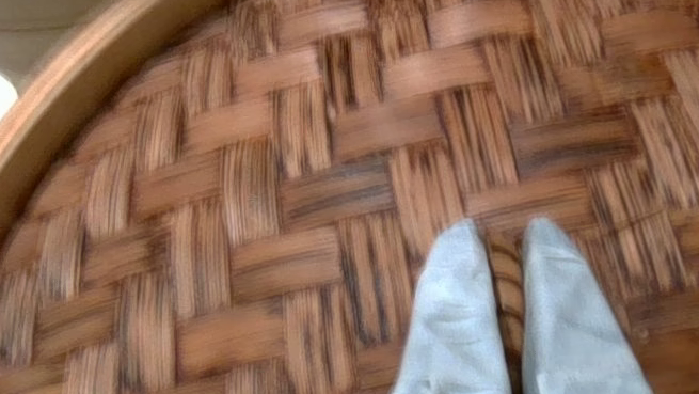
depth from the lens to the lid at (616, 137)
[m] Roughly 0.147 meters from the viewpoint.
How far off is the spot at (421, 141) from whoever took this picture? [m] It's about 0.160 meters away.
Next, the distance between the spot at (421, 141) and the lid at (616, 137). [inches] My estimate is 1.7 inches.
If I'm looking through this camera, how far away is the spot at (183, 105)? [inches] 7.6 inches or so.
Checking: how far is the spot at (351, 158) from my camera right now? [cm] The camera is 16.3 centimeters from the spot at (351, 158).
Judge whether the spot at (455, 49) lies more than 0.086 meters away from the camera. Yes
